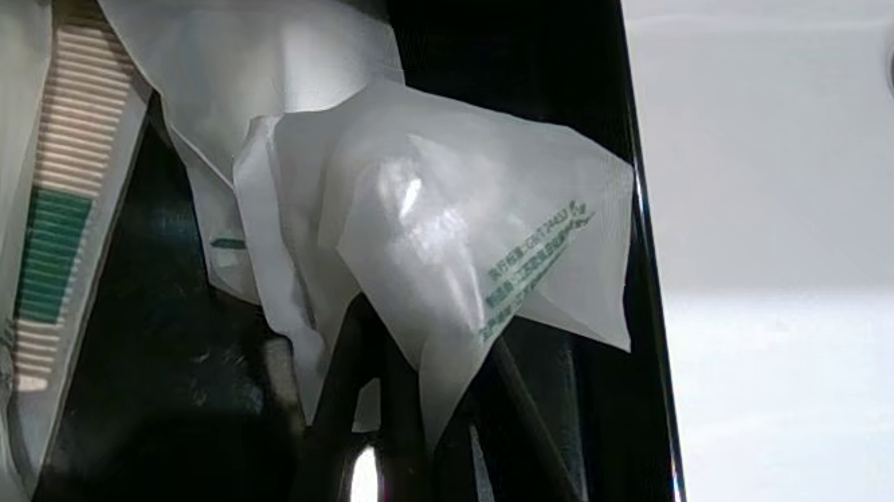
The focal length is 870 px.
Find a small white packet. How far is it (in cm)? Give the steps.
Pixel: (254, 35)
Edge pixels: (169, 128), (393, 37)
Span in the image = √((393 - 169)² + (128 - 37)²) = 242 px
True span ≈ 5.3 cm
Distance from the camera = focal length × true span / span in the image = 870 × 5.3 / 242 = 19.1 cm
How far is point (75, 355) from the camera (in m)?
0.188
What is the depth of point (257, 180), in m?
0.150
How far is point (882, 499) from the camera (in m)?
0.333
